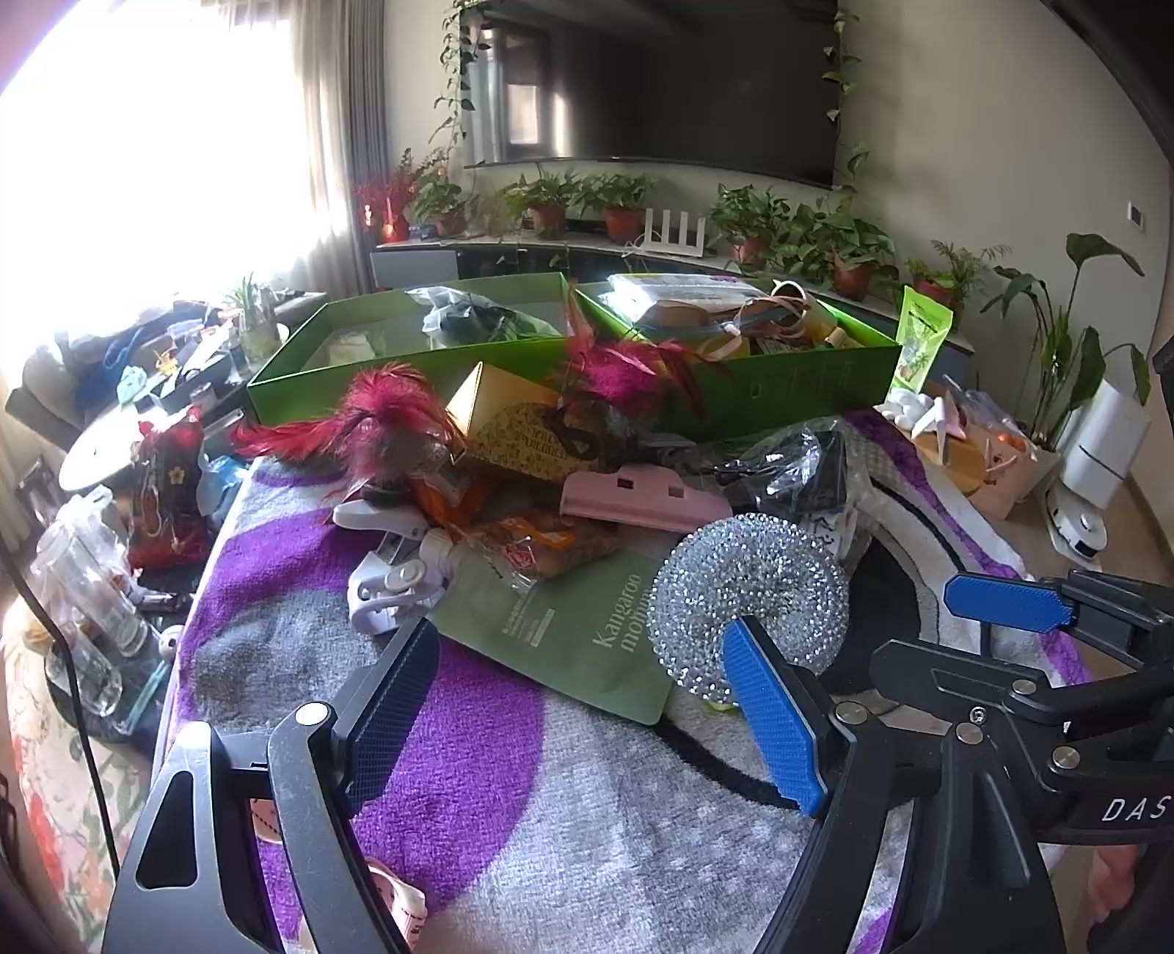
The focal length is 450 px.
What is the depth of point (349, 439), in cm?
20.6
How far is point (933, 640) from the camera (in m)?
0.19
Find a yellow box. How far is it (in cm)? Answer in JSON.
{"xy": [514, 426], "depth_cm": 23.9}
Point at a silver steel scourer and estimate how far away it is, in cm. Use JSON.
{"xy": [749, 595], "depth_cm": 15.1}
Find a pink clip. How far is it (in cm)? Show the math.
Pixel: (639, 503)
Endpoints: (563, 483), (731, 509)
Size in pixels = √((731 − 563)² + (509 − 483)²) = 170 px
Actual size ≈ 9.8 cm
Distance from the camera = focal length × actual size ÷ size in pixels = 450 × 9.8 ÷ 170 = 25.9 cm
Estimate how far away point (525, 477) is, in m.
0.25
